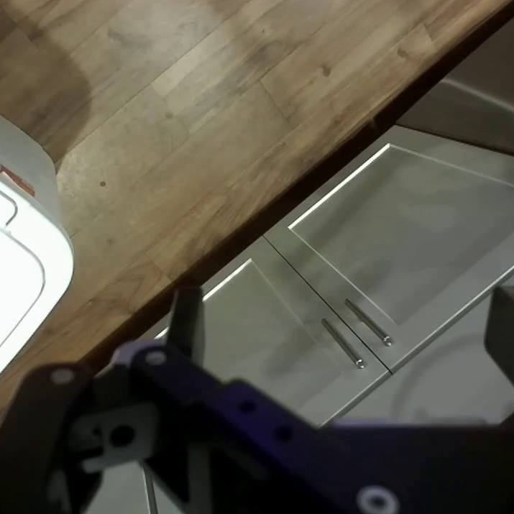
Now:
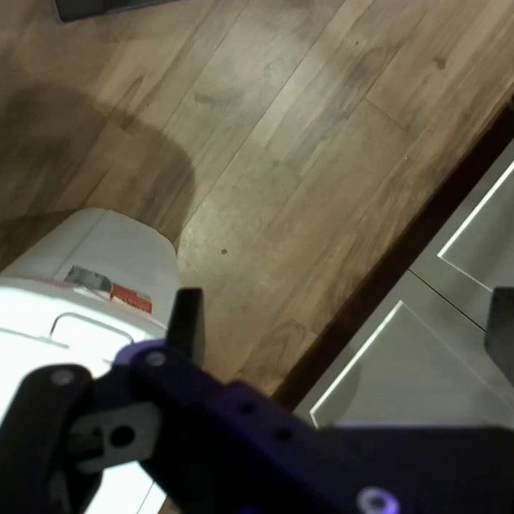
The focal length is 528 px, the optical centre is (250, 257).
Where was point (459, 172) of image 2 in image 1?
[321, 167]
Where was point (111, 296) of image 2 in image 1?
[0, 170]
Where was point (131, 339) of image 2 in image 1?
[15, 208]
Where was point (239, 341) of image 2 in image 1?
[98, 271]
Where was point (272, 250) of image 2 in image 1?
[148, 194]
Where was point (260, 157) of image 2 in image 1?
[157, 105]
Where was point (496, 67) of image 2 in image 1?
[367, 88]
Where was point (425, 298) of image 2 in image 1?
[271, 259]
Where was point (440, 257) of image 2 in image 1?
[290, 229]
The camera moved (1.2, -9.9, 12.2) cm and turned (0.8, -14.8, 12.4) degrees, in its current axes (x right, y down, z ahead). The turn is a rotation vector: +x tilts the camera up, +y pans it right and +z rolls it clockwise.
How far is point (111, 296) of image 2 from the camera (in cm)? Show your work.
Same point in image 1: (0, 170)
Lens distortion: small
With the camera's turn undone = (0, 170) rotated by (-0.8, 14.8, -12.4) degrees = (141, 221)
Disparity in y = 221 - 296 = -75 px
Pixels from centre = 221 - 257 = -36 px
Depth = (focal length * move down - pixels from centre * move ahead) / disparity = (528 * (-9.9) - (-36) * 12.2) / (-75) = (-5227.2 - (-439.2)) / (-75) = -4788 / (-75) = 63.8 cm
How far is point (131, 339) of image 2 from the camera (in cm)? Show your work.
Same point in image 1: (15, 208)
Lens distortion: small
With the camera's turn undone = (15, 208) rotated by (-0.8, 14.8, -12.4) degrees = (160, 252)
Disparity in y = 252 - 339 = -87 px
Pixels from centre = 252 - 257 = -5 px
Depth = (focal length * move down - pixels from centre * move ahead) / disparity = (528 * (-9.9) - (-5) * 12.2) / (-87) = (-5227.2 - (-61)) / (-87) = -5166.2 / (-87) = 59.4 cm
